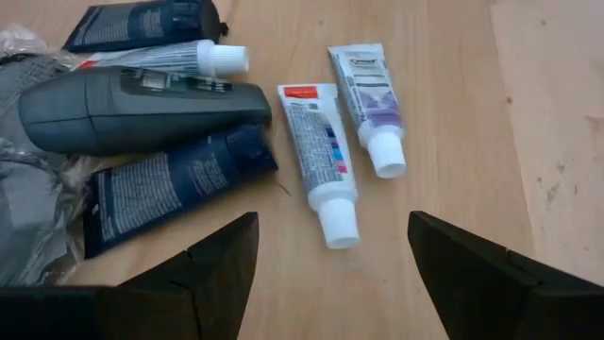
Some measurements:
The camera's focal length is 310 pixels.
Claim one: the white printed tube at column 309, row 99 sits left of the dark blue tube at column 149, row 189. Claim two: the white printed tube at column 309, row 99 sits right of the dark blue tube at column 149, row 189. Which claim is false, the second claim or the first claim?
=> the first claim
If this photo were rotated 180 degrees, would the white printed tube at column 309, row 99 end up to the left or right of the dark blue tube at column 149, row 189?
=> left
